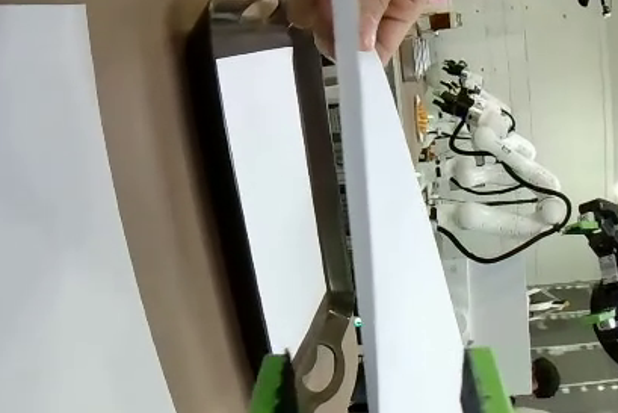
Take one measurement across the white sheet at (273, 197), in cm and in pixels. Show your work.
Actual size: about 29.6 cm
Edge pixels: (253, 53), (296, 350)
Size in pixels = sqrt((296 - 253)^2 + (350 - 53)^2) = 300 px
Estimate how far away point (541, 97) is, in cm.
485.5
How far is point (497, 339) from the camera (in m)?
2.29
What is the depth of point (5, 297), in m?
0.20
